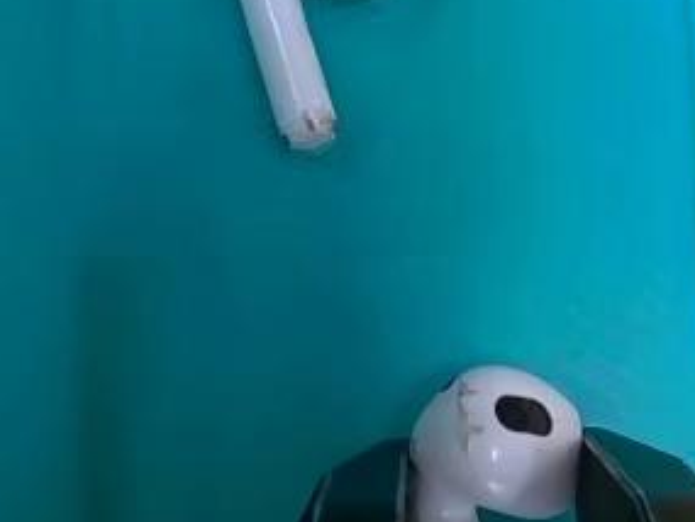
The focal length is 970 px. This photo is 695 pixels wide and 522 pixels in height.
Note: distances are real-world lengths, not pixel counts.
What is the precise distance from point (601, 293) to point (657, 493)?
42mm

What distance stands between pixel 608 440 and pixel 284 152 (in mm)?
50

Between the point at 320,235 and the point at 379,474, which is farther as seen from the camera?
the point at 320,235

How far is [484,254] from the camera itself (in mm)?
112

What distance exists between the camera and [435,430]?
92mm

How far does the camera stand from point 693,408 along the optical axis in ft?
0.360

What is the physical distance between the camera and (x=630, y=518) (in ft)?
0.234

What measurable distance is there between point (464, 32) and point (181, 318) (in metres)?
0.047

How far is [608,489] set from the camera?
0.079m

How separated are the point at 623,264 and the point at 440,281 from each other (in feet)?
0.072

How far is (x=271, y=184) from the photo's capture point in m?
0.113

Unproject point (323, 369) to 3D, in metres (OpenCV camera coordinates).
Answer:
(-0.003, 0.012, 0.110)

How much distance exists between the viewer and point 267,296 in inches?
4.37

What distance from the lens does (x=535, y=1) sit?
4.60 inches

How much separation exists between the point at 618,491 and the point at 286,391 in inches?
1.74

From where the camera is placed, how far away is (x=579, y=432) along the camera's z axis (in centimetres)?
9.1

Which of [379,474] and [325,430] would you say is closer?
[379,474]

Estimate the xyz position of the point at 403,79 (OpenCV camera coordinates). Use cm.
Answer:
(0.7, -2.1, 11.6)

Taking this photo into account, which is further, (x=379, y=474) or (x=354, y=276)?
(x=354, y=276)

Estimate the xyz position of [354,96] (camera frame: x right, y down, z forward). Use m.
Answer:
(0.001, -0.019, 0.116)
